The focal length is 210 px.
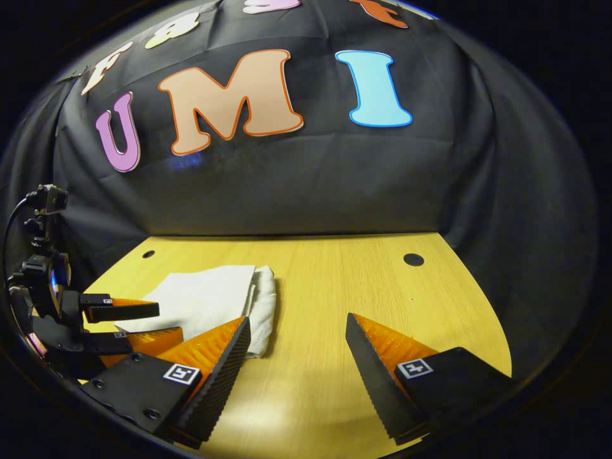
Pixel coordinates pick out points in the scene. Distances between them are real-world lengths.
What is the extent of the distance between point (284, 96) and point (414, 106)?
332 mm

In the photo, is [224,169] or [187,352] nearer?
[187,352]

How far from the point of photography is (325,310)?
14.53 inches

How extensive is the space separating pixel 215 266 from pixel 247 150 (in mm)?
382

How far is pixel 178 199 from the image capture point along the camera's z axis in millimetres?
580

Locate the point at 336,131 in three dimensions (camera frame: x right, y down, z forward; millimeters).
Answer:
(78, -274, 448)

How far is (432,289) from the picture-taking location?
14.51 inches

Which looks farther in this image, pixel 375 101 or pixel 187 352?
pixel 375 101

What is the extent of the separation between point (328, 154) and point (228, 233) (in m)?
0.43

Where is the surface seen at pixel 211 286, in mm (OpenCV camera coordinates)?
(-196, 135, 380)

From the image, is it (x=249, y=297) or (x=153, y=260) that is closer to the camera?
(x=249, y=297)

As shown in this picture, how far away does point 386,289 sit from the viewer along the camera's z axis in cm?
39.7

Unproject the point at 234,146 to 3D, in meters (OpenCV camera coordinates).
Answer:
(-0.186, -0.254, 0.480)

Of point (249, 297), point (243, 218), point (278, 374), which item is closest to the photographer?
point (278, 374)

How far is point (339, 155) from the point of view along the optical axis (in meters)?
0.48

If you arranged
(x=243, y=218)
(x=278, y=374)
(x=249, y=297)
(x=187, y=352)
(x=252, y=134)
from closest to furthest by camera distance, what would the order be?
1. (x=187, y=352)
2. (x=278, y=374)
3. (x=249, y=297)
4. (x=252, y=134)
5. (x=243, y=218)

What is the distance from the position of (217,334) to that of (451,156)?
0.64m

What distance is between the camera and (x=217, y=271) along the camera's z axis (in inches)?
16.65

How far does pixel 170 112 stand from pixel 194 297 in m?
0.56

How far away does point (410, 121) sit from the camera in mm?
400

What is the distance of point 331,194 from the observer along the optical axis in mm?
542

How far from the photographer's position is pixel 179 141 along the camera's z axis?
45.3cm

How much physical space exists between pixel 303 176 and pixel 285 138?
4.95 inches
